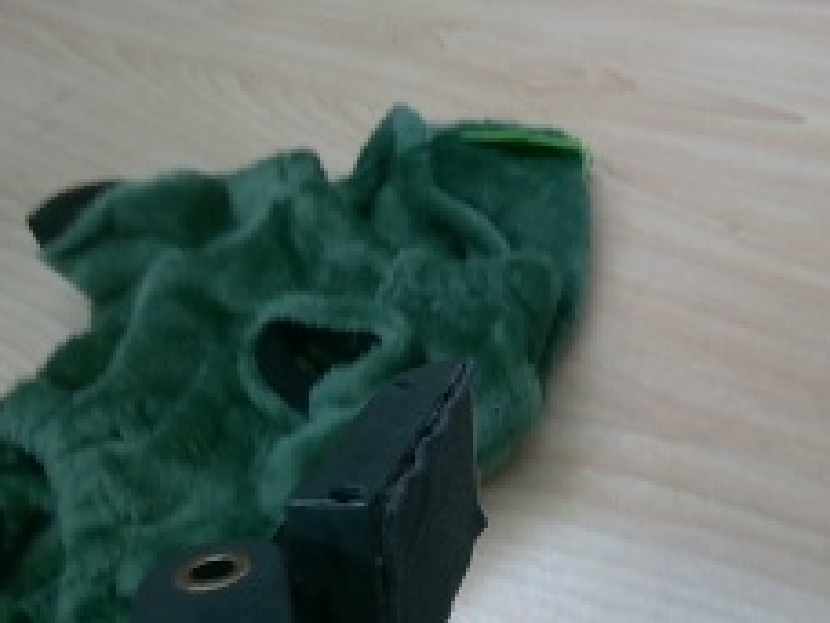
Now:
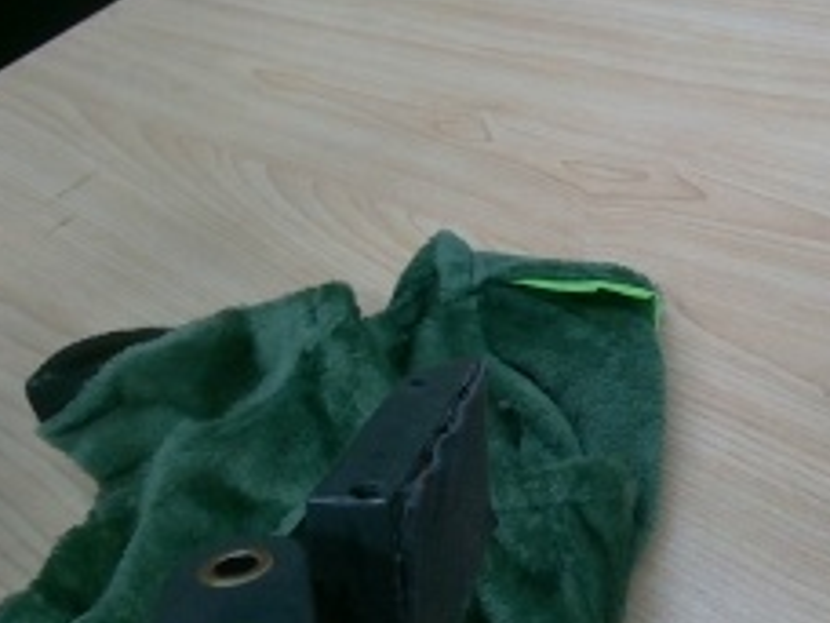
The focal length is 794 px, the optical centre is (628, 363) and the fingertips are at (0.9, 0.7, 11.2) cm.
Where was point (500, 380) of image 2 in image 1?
[447, 209]
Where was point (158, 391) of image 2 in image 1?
[146, 222]
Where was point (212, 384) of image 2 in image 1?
[194, 221]
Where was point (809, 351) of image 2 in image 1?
[718, 198]
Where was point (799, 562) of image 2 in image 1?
[701, 347]
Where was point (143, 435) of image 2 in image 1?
[133, 262]
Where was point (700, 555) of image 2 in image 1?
[619, 349]
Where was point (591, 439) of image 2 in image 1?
[523, 246]
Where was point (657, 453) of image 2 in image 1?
[581, 265]
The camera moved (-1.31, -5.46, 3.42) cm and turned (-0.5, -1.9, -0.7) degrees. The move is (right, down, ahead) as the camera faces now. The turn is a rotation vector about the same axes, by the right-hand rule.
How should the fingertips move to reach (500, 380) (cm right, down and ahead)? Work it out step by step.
In image 1: (447, 209)
Lens distortion: small
With the camera's turn undone = (447, 209) rotated by (0.5, 1.9, 0.7) degrees = (476, 201)
Disparity in y = 201 − 380 = -179 px
Pixels from centre = 201 − 363 = -162 px
Depth = (focal length × move down − pixels from centre × move ahead) / disparity = (794 × (-5.46) − (-162) × 3.42) / (-179) = (-4335.24 − (-554.04)) / (-179) = -3781.2 / (-179) = 21.1 cm
Right of the camera = (x − centre x) × depth / focal length = (500 − 628) × 21.1 / 794 = -3.4 cm
Down from the camera = (y − centre y) × depth / focal length = (380 − 363) × 21.1 / 794 = 0.5 cm
Offset = (right, down, depth) − fingertips = (-3.4, 0.5, 21.1) − (0.9, 0.7, 11.2) = (-4.3, -0.2, 9.9) cm
Would closing now pinch that exact spot? no
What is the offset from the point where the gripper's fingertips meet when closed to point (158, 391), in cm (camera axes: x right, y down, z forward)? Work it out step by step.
In image 1: (146, 222)
Lens distortion: small
With the camera's turn undone = (146, 222) rotated by (0.5, 1.9, 0.7) degrees = (182, 212)
Disparity in y = 212 − 391 = -179 px
Pixels from centre = 212 − 363 = -151 px
Depth = (focal length × move down − pixels from centre × move ahead) / disparity = (794 × (-5.46) − (-151) × 3.42) / (-179) = (-4335.24 − (-516.42)) / (-179) = -3818.82 / (-179) = 21.3 cm
Right of the camera = (x − centre x) × depth / focal length = (158 − 628) × 21.3 / 794 = -12.6 cm
Down from the camera = (y − centre y) × depth / focal length = (391 − 363) × 21.3 / 794 = 0.8 cm
Offset = (right, down, depth) − fingertips = (-12.6, 0.8, 21.3) − (0.9, 0.7, 11.2) = (-13.5, 0.1, 10.1) cm
Would closing now pinch that exact spot? no
